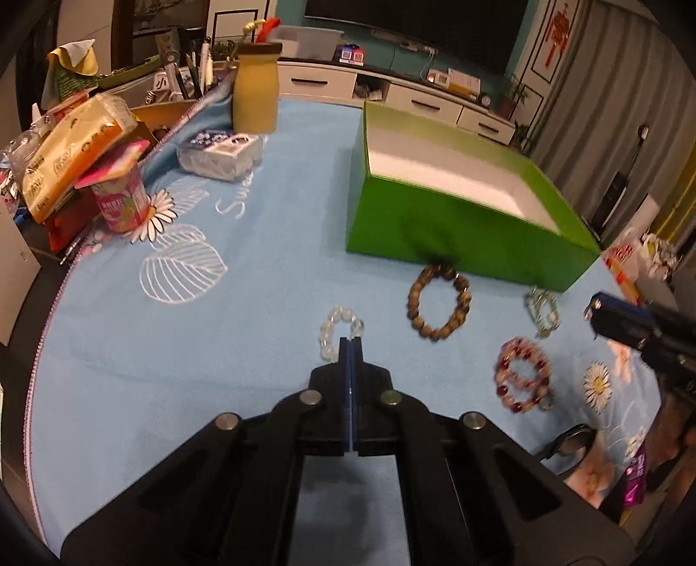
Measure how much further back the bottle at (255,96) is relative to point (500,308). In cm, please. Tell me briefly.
Estimated 7.4cm.
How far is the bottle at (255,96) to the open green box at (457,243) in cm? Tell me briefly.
Estimated: 31.8cm.
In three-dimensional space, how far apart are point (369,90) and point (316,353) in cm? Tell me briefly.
Around 195.9cm, point to point.
